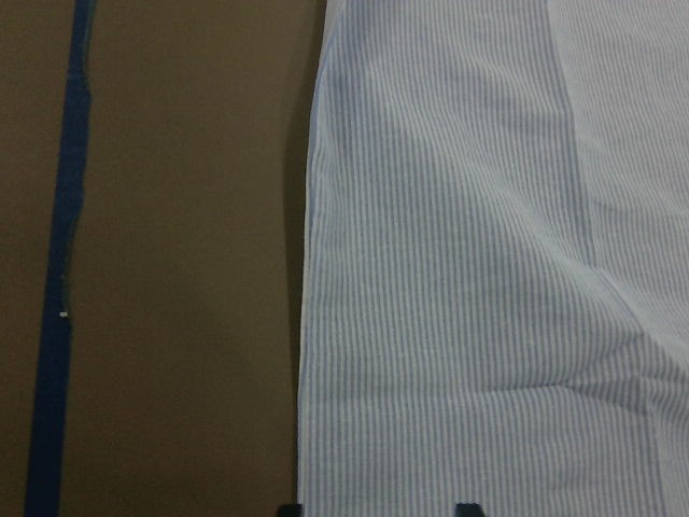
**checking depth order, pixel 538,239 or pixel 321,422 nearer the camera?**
pixel 321,422

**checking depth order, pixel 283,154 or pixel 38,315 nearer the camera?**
pixel 38,315

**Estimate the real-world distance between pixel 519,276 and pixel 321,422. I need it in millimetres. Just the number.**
96

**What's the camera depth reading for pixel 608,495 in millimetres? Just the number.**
185

